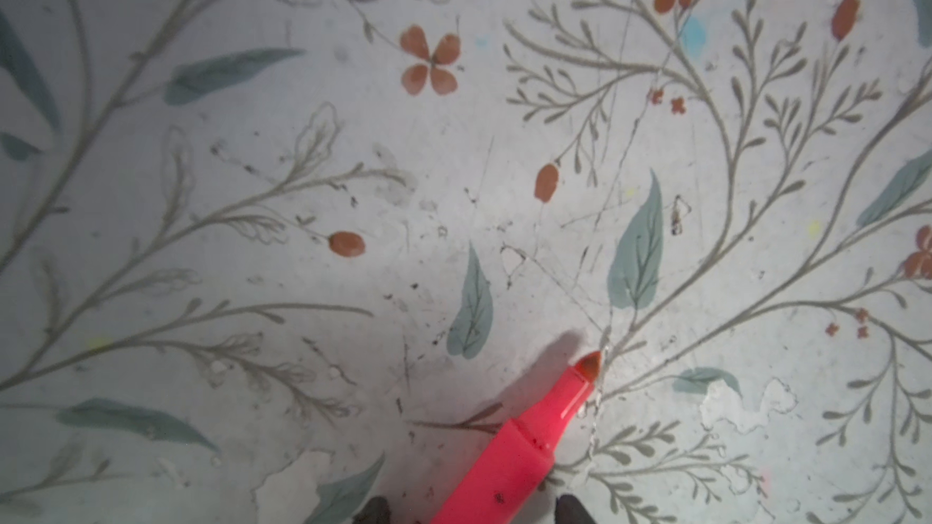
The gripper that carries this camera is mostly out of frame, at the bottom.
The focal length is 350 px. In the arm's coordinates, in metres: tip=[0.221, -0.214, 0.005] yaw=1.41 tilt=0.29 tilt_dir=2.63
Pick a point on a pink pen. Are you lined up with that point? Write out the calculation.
Pink pen: pixel (515, 456)
Spot straight below the gripper: (474, 518)
Offset right in the picture ≈ 0.009 m
Offset up in the picture ≈ 0.020 m
Picture right, in the arm's axes = (cos(yaw), sin(yaw)) = (cos(1.41), sin(1.41)) = (0.160, 0.987)
Picture up, in the arm's axes = (-sin(yaw), cos(yaw)) = (-0.987, 0.160)
Move = offset right × picture right + offset up × picture up = 0.009 × (0.160, 0.987) + 0.020 × (-0.987, 0.160) = (-0.018, 0.012) m
Target = tip + move = (0.221, -0.214) + (-0.018, 0.012) = (0.203, -0.202) m
Length of the move = √((-0.018)² + 0.012²) = 0.022 m
Lined up (within 0.02 m)? 0.022 ≥ 0.02, so no
